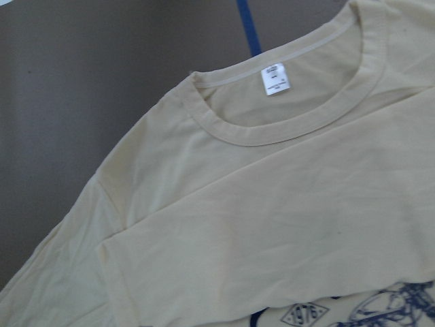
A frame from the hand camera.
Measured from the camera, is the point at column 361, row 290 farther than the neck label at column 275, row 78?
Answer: Nope.
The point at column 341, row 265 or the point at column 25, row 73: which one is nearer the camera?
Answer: The point at column 341, row 265.
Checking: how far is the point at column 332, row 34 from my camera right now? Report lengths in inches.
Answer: 10.7 in.
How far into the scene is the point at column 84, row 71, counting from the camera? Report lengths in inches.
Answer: 14.5 in.
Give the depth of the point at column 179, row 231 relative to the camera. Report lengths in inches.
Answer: 11.6 in.
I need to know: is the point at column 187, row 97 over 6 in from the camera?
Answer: Yep.
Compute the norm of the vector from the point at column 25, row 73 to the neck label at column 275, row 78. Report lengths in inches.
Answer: 12.7 in.
